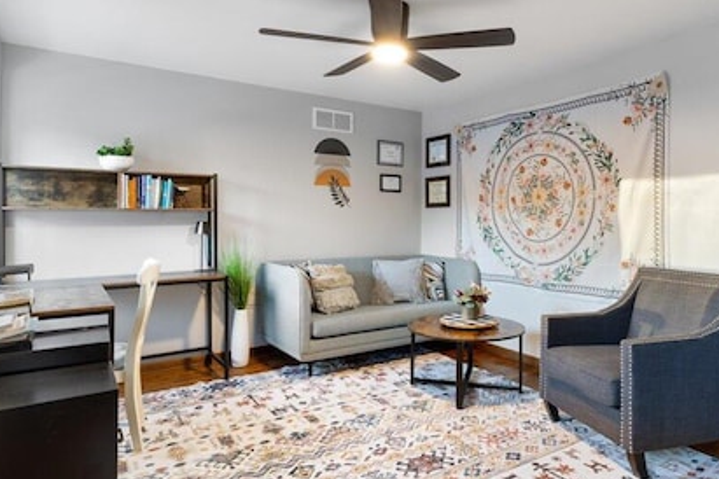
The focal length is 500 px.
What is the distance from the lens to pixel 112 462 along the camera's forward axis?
5.36ft

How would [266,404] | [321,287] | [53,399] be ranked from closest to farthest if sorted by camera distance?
[53,399]
[266,404]
[321,287]

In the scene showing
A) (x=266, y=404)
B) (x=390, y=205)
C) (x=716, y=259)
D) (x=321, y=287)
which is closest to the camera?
(x=716, y=259)

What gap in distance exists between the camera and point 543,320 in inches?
111

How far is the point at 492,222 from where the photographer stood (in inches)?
172

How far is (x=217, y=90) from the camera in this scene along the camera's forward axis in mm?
4315

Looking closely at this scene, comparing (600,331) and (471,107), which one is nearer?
(600,331)

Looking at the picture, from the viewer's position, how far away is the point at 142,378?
3919 mm

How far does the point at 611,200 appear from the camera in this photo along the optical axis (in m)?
3.31

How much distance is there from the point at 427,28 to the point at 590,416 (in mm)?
2359

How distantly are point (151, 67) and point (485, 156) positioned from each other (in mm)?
2816

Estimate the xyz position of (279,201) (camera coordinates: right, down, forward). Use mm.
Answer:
(-687, -341, 4596)

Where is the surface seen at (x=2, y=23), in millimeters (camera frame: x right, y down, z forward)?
(-2105, -1301, 3256)

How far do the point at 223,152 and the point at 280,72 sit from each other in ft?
2.76

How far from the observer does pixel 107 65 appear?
3.93 m

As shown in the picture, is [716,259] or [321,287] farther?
[321,287]

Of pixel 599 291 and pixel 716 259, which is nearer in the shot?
pixel 716 259

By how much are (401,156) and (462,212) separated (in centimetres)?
94

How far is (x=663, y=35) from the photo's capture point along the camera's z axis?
9.48 ft

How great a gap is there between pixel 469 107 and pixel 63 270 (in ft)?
11.6

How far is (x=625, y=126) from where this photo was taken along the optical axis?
321cm

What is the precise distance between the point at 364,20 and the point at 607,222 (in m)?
2.12

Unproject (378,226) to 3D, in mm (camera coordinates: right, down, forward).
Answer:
(221, -137, 5086)
